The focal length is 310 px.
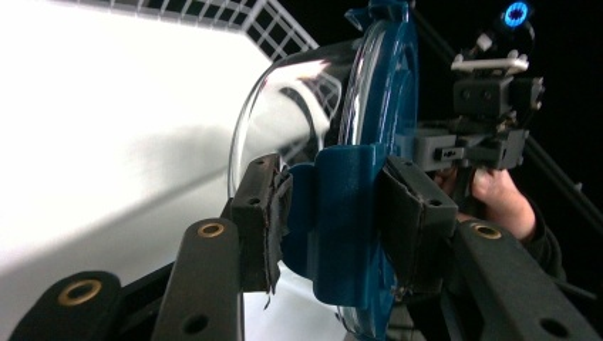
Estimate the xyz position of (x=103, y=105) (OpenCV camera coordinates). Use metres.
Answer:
(-0.262, -0.086, 0.405)

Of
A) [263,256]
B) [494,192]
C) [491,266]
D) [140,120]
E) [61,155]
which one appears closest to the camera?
[491,266]

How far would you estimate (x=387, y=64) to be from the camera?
0.360ft

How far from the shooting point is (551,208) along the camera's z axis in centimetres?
100.5

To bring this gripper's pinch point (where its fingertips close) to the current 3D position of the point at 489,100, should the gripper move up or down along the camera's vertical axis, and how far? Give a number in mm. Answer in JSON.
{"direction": "up", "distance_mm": 64}

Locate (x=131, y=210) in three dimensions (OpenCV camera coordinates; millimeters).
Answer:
(-191, 45, 345)

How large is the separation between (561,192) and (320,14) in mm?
1040

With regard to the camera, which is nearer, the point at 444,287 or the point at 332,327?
the point at 444,287

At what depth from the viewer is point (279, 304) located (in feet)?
1.372

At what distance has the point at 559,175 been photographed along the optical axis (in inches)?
38.15

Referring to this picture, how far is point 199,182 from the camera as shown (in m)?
0.437

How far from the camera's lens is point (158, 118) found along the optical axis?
459 mm

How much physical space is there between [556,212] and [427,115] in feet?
1.708

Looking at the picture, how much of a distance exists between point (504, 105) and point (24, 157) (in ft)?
1.458

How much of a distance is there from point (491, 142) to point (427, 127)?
0.061 meters

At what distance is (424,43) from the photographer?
3.440ft

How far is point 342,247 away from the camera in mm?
97

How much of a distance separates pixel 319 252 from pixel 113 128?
1.295 feet

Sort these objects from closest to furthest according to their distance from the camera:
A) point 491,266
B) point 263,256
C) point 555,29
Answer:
point 491,266 < point 263,256 < point 555,29

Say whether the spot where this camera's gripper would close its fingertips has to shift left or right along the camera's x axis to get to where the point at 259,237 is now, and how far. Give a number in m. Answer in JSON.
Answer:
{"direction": "left", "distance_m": 0.020}

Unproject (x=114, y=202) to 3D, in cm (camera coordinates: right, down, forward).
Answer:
(-20.6, 3.5, 33.8)

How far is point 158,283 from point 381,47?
10.4 centimetres

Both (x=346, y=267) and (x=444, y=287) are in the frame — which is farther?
(x=346, y=267)

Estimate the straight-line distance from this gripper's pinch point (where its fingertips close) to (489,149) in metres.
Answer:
0.167

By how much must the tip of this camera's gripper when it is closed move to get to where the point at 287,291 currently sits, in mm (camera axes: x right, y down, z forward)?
(-29, 166, 328)

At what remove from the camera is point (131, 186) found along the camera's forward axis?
0.364m

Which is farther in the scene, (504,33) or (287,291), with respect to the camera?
(504,33)
